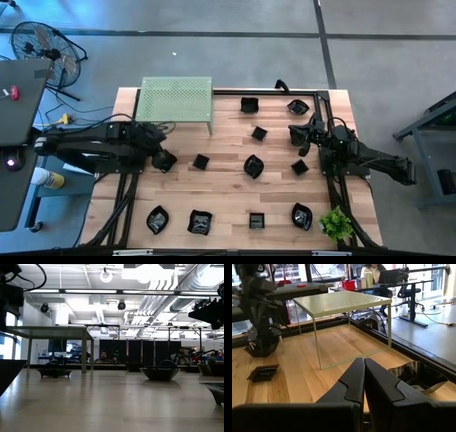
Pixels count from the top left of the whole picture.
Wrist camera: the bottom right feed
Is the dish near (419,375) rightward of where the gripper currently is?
yes

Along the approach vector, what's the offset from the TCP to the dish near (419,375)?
roughly 9.1 in

